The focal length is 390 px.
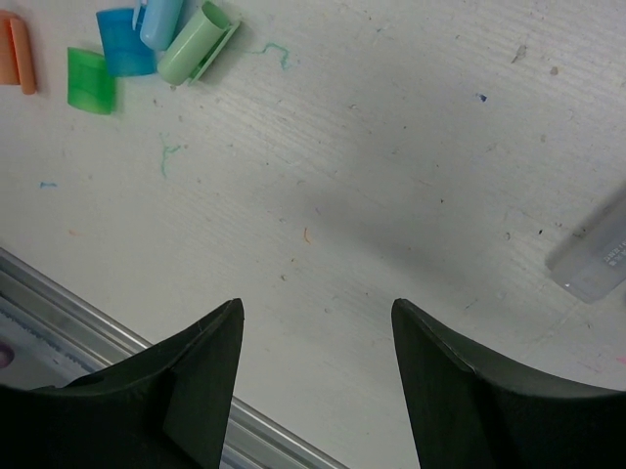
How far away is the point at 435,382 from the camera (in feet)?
0.31

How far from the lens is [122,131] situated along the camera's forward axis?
0.754 feet

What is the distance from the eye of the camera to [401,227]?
0.20 meters

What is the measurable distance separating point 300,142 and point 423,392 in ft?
0.44

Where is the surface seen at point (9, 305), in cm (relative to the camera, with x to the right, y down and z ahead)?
(-26.9, 5.6, 32.8)

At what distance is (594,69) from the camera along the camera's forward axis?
14.7cm

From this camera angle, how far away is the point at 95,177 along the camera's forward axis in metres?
0.25

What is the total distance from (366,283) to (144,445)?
0.525ft

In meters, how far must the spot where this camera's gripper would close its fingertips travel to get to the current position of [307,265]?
0.07

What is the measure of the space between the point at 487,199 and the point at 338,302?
98mm

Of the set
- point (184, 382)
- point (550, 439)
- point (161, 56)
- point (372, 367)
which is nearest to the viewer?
point (550, 439)

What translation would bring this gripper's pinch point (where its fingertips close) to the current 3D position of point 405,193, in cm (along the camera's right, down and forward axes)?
(4.3, -4.1, 3.9)

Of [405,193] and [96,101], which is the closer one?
[405,193]

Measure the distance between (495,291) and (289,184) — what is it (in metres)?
0.12

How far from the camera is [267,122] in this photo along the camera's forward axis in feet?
0.65

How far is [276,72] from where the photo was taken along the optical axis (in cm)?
18.7

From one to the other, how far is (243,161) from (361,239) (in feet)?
0.25

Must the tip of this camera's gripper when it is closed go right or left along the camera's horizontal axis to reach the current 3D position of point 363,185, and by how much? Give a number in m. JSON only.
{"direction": "right", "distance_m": 0.023}

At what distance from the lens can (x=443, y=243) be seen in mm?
191

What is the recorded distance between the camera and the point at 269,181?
0.21 metres

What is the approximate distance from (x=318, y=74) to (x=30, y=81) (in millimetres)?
183

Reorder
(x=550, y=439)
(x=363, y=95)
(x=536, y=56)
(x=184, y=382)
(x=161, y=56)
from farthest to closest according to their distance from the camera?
(x=161, y=56) > (x=363, y=95) > (x=536, y=56) > (x=184, y=382) > (x=550, y=439)

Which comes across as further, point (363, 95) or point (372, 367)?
point (372, 367)

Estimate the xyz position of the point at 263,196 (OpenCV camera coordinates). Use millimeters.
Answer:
(-32, -24, 215)

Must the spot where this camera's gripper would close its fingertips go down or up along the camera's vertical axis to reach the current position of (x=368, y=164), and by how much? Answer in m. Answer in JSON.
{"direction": "up", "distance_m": 0.055}

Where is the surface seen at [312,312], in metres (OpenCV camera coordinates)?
(-0.005, 0.043, 0.232)

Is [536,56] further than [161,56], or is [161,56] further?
[161,56]
